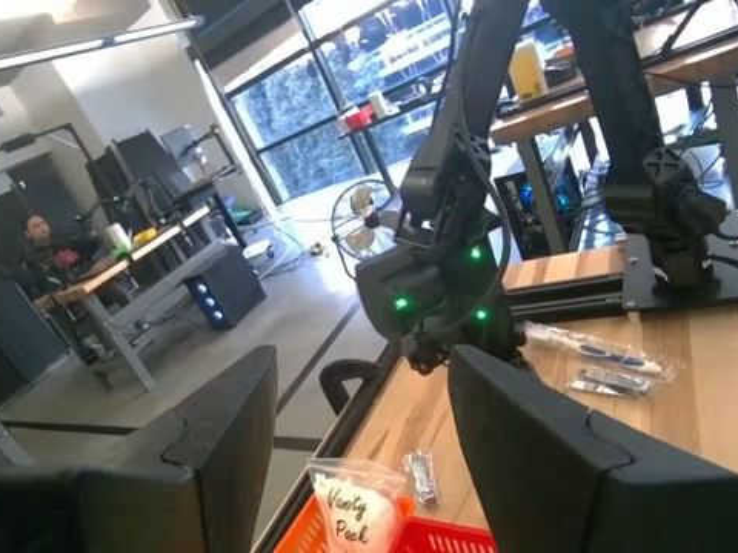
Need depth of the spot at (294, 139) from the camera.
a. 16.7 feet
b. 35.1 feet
a

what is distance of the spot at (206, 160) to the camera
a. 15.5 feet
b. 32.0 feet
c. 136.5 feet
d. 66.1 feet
a

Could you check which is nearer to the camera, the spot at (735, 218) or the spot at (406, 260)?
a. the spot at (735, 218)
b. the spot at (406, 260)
b

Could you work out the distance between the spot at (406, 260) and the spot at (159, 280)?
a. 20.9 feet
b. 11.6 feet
b

